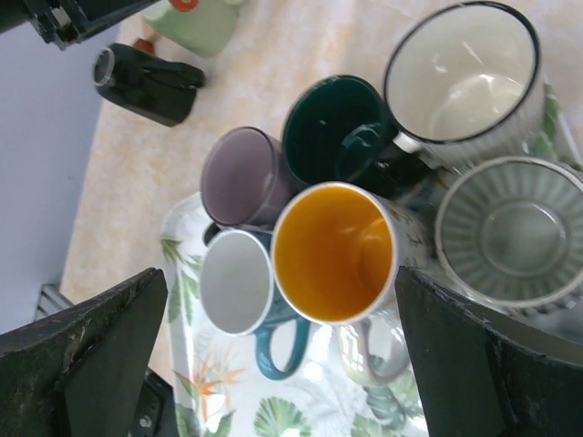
The side offset from the fingertips to the leaf-print tray at x=238, y=404 works out to 5.3 cm to the left.
The fingertips would draw level with the leaf-print tray at x=238, y=404 after a forward move of 4.2 cm.
Relative to the gripper, the mug at x=246, y=307 is on the left.
